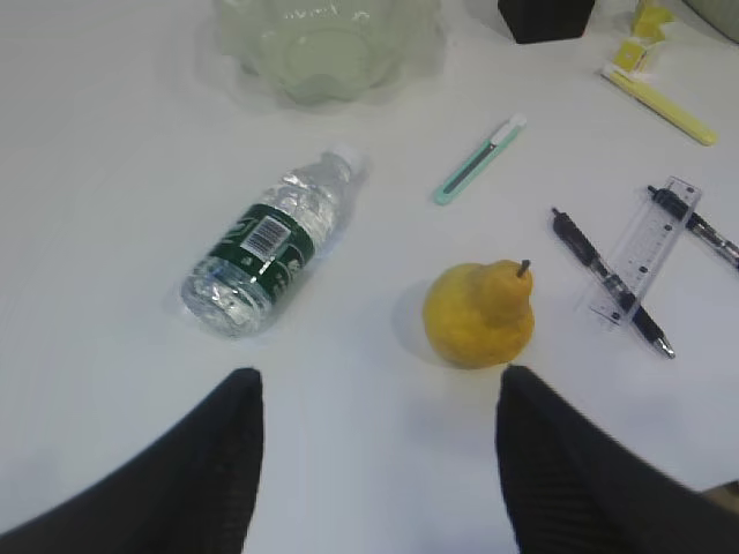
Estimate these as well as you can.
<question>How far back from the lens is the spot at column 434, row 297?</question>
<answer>I'd estimate 38.3 centimeters.</answer>
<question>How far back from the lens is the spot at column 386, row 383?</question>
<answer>I'd estimate 39.7 centimeters.</answer>
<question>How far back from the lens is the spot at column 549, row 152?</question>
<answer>I'd estimate 51.6 centimeters.</answer>
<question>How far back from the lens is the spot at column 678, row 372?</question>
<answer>I'd estimate 40.4 centimeters.</answer>
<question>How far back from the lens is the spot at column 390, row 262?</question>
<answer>I'd estimate 45.1 centimeters.</answer>
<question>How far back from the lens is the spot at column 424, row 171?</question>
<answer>I'd estimate 50.3 centimeters.</answer>
